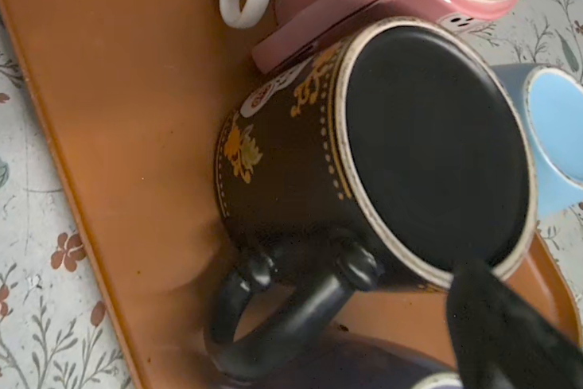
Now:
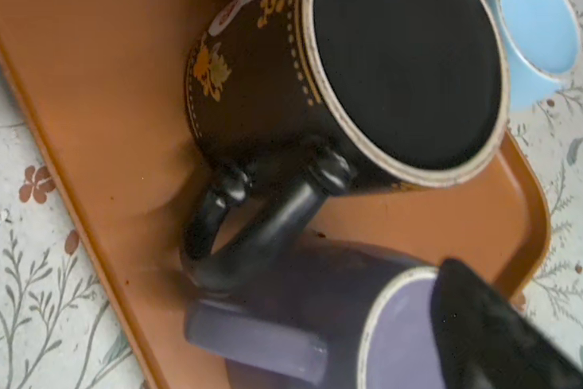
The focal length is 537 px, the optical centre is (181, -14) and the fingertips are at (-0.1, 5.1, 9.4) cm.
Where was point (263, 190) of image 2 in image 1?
[288, 276]
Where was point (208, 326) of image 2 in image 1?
out of view
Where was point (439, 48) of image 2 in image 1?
[467, 149]
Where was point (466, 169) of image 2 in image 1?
[494, 273]
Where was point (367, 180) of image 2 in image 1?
[393, 278]
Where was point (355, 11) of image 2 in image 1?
[386, 107]
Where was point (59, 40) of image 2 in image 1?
[98, 109]
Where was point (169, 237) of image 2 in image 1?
[193, 317]
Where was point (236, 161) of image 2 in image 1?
[262, 244]
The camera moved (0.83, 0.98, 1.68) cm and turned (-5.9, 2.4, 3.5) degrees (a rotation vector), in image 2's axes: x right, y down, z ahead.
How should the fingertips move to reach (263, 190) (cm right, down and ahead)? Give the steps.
In image 1: (288, 276)
Lens distortion: small
Without the rotation = (288, 276) rotated by (5.9, -2.4, -3.5) degrees = (275, 200)
Disparity in x = 275 - 263 = 12 px
Pixels from centre = 275 - 181 = 94 px
Depth = (focal length * move right - pixels from centre * move ahead) / disparity = (537 * 0.83 - 94 * 1.68) / 12 = (445.71 - 157.92) / 12 = 287.79 / 12 = 24.0 cm
Right of the camera ≈ 3.7 cm
Down from the camera ≈ 8.5 cm
Offset = (right, down, depth) - fingertips = (3.7, 8.5, 24.0) - (-0.1, 5.1, 9.4) = (3.8, 3.4, 14.6) cm
If I closed now, would that point be between the fingertips? no
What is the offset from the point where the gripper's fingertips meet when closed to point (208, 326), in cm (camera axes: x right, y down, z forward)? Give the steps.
In image 1: out of view, so can't triangulate
Depth by eye ≈ 20.8 cm
Right of the camera ≈ 1.1 cm
Down from the camera ≈ 12.3 cm
Offset = (right, down, depth) - fingertips = (1.1, 12.3, 20.8) - (-0.1, 5.1, 9.4) = (1.2, 7.2, 11.4) cm
If I closed now, would that point be between the fingertips? no
